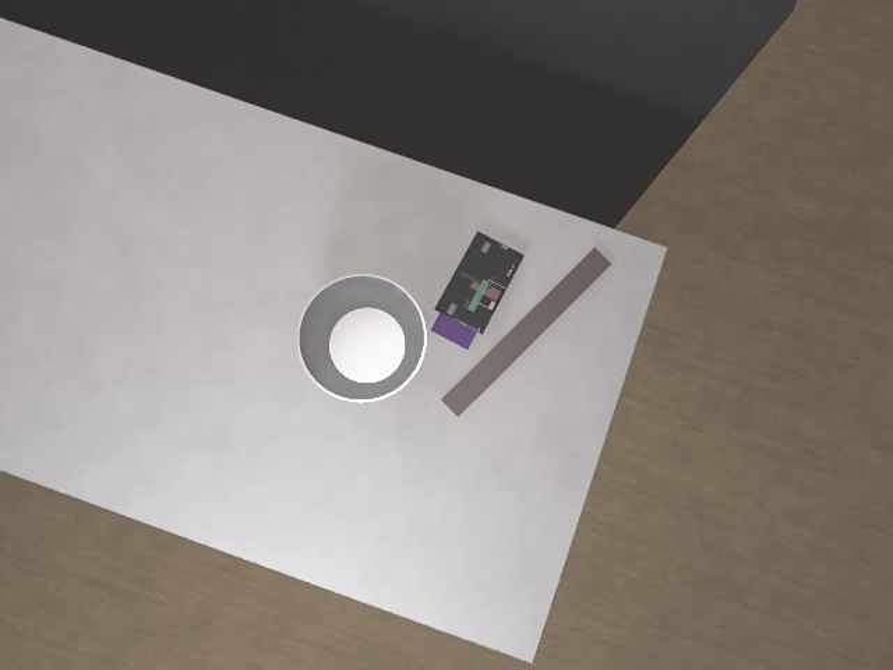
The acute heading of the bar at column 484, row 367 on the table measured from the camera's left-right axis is 45 deg.
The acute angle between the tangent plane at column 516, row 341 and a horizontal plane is 0 deg.
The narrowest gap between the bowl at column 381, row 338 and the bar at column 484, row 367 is 62 mm.
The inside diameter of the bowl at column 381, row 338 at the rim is 157 mm.
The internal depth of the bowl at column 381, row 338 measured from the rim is 81 mm.
